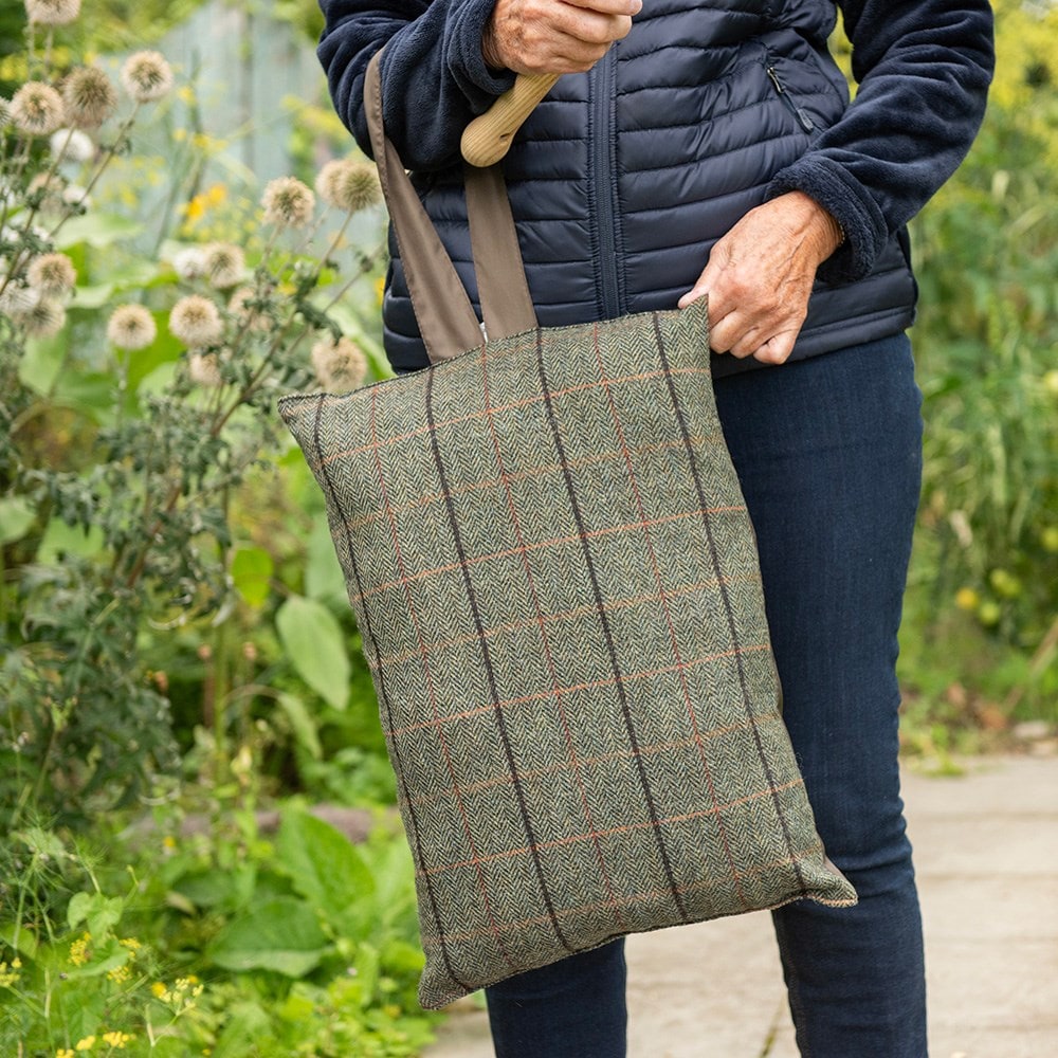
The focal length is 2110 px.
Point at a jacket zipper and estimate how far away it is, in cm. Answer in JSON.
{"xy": [604, 180], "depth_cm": 161.7}
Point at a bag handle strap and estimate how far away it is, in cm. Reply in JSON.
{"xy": [436, 262], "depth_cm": 166.0}
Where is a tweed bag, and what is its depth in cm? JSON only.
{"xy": [560, 622], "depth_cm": 157.1}
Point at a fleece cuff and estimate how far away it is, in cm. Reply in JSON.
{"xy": [842, 210], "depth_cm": 159.4}
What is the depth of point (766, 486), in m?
1.686
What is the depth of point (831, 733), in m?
1.692
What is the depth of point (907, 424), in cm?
171.3
